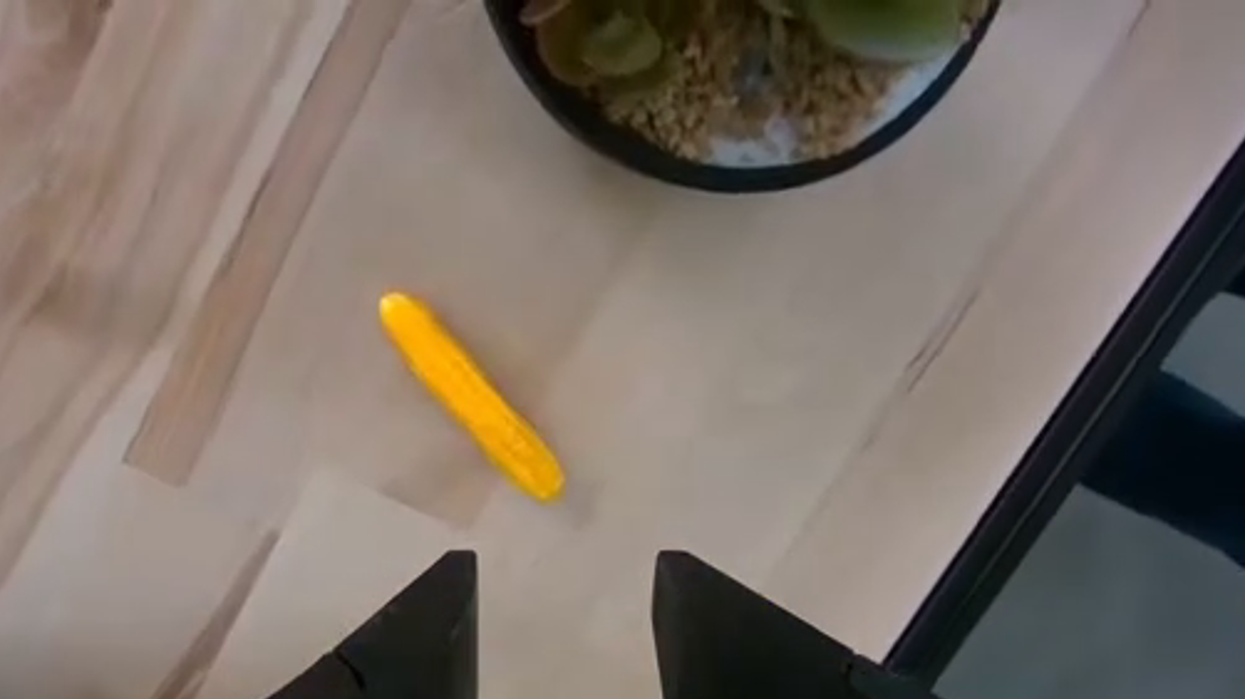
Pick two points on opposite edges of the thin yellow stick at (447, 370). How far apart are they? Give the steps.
Physical span ≈ 6.9 cm
Edges: (383, 295), (557, 499)
Apparent span = √((557 - 383)² + (499 - 295)²) = 268 px
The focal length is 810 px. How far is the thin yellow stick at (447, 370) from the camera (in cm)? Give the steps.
Distance from the camera = focal length · physical span / apparent span = 810 · 6.9 / 268 = 20.9 cm
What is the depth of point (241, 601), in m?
0.220
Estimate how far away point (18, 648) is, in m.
0.214
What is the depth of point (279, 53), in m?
0.185
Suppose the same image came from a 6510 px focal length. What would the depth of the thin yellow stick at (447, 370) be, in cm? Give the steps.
Distance from the camera = focal length · physical span / apparent span = 6510 · 6.9 / 268 = 167.6 cm
